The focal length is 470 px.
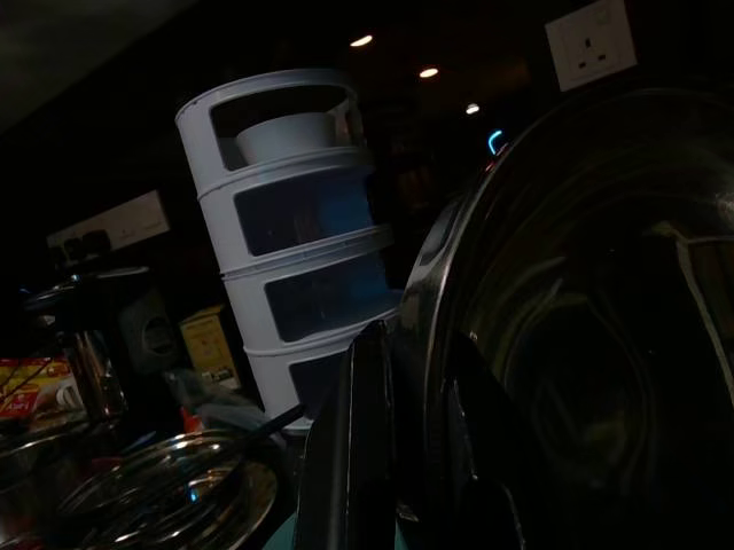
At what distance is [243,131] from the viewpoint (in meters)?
0.570

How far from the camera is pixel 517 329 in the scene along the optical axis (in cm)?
13.6

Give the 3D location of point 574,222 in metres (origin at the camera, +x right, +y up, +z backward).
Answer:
(0.062, 0.013, -0.138)

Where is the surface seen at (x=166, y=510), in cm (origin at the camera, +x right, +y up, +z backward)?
(-16.8, -20.9, -39.8)

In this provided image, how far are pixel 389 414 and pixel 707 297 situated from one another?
129 millimetres

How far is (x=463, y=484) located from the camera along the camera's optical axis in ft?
0.210

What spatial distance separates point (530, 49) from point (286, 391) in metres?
0.504

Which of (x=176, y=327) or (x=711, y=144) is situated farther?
(x=176, y=327)

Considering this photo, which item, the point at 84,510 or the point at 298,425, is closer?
the point at 84,510

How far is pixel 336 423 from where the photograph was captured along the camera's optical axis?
0.071m

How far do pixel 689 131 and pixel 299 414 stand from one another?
39.5 cm

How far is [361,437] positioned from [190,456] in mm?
496

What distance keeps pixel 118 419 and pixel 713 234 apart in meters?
0.797

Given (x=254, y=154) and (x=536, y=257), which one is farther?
(x=254, y=154)

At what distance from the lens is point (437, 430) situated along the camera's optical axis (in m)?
0.073

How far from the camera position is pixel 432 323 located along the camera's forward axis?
76 mm

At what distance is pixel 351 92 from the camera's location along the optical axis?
23.49 inches

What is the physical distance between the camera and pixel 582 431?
0.469ft

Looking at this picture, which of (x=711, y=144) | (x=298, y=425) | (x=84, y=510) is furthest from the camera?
(x=298, y=425)

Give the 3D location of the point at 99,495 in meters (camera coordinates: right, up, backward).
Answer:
(-0.256, -0.223, -0.453)

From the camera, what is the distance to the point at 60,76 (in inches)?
35.44

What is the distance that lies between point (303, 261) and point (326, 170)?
11.1cm

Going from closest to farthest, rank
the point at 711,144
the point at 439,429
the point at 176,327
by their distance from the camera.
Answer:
the point at 439,429 → the point at 711,144 → the point at 176,327
